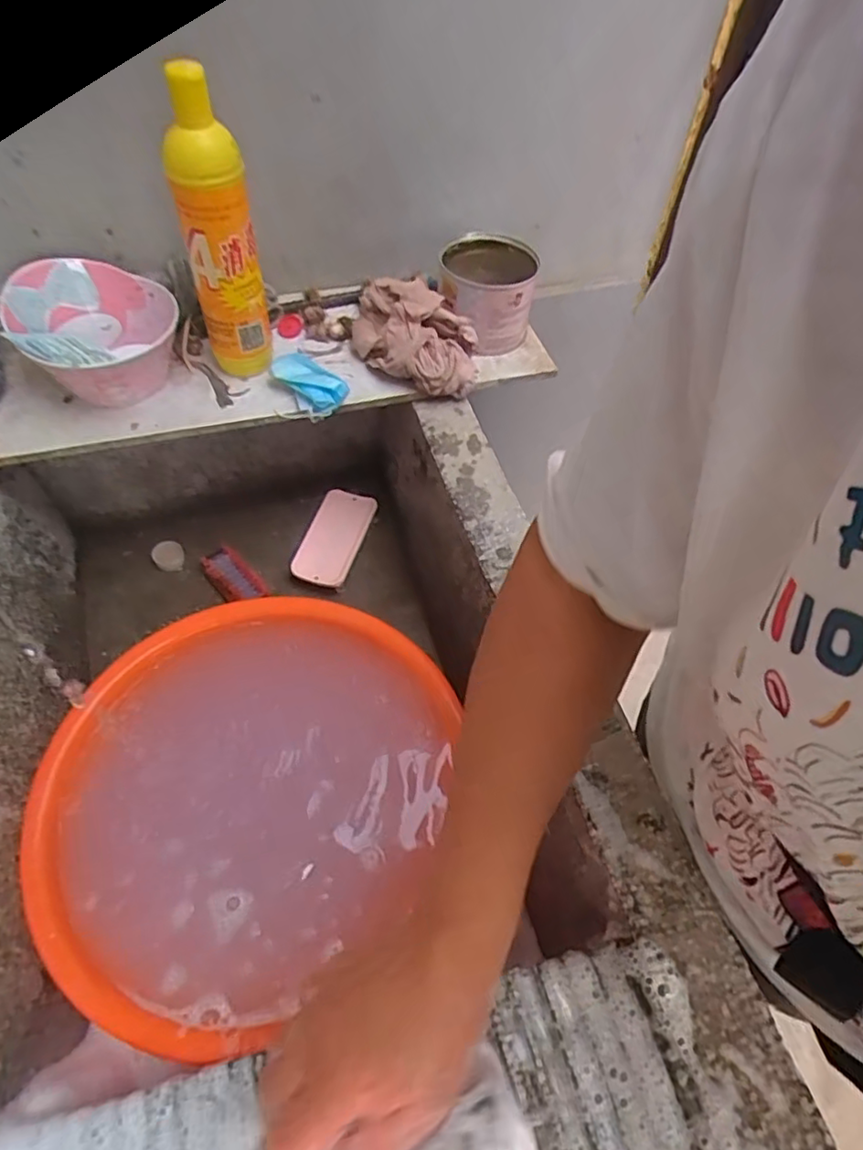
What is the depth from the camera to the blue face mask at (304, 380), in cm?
60.0
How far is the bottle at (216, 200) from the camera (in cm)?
53.1
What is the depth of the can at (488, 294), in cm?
65.0
